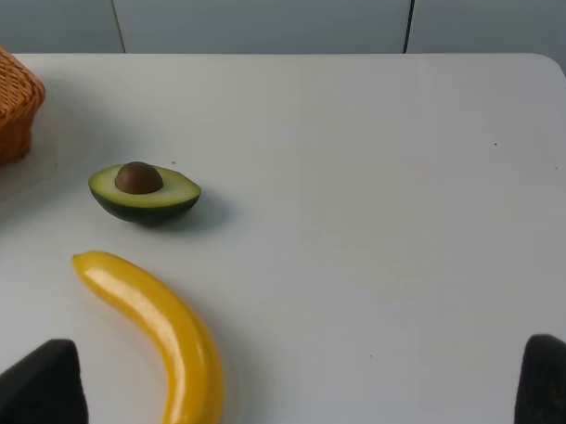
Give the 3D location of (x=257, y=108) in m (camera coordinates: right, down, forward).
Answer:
(-0.027, -0.110, 0.594)

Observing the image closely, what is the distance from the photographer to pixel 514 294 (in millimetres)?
434

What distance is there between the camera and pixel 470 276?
0.446 meters

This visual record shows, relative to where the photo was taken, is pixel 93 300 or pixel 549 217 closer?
pixel 93 300

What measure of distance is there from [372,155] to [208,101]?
0.618 feet

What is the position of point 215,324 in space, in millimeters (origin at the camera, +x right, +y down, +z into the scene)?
(-50, 84, 417)

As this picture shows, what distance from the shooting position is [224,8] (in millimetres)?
745

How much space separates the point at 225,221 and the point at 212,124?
0.134 m

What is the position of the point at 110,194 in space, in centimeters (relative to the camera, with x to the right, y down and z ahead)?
(-13.8, -1.4, 45.0)

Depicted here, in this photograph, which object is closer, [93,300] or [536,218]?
[93,300]

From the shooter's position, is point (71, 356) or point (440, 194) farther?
point (440, 194)

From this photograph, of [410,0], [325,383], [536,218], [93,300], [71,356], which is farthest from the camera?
[410,0]

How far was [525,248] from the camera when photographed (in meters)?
0.465

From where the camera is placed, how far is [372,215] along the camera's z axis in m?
0.490

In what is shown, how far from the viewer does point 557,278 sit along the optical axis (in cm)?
44.5

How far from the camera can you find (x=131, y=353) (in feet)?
1.316

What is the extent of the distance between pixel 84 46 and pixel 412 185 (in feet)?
1.741

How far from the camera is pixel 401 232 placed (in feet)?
1.564

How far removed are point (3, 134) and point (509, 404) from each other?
458 mm

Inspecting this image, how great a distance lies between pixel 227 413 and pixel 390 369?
0.115m

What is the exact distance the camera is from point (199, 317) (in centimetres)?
39.5

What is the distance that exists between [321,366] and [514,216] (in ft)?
0.731

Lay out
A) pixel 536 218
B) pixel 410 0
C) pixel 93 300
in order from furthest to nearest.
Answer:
pixel 410 0
pixel 536 218
pixel 93 300
